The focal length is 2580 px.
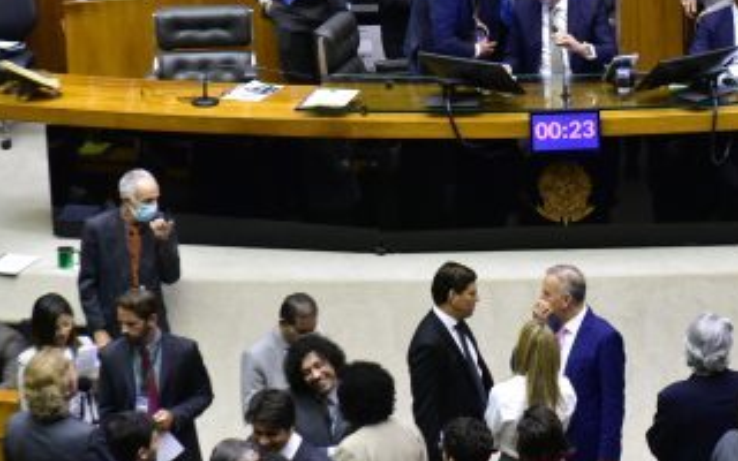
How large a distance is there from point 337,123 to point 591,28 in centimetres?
147

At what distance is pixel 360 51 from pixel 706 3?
239 centimetres

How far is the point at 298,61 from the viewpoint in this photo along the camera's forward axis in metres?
13.1

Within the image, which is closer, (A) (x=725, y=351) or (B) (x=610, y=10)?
(A) (x=725, y=351)

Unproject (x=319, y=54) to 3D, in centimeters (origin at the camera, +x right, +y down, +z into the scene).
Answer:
(-24, -87, 1268)

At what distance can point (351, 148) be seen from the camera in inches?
452

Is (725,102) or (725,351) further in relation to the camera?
(725,102)

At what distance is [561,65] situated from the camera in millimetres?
11877

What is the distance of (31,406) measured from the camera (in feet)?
28.0

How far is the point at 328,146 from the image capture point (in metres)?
11.5

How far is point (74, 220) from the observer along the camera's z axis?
12.0 meters

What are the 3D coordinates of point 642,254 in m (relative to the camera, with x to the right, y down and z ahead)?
(1.21, 0.11, 11.38)

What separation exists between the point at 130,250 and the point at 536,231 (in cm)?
197

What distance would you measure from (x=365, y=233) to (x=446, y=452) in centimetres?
395

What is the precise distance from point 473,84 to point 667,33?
130 inches

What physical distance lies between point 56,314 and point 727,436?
2541 millimetres

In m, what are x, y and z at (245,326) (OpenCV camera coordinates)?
(-0.53, 0.41, 11.17)

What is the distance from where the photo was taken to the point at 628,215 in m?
11.5

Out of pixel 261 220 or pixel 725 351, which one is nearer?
pixel 725 351

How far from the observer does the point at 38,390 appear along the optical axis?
27.8 feet

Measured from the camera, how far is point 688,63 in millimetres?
10944
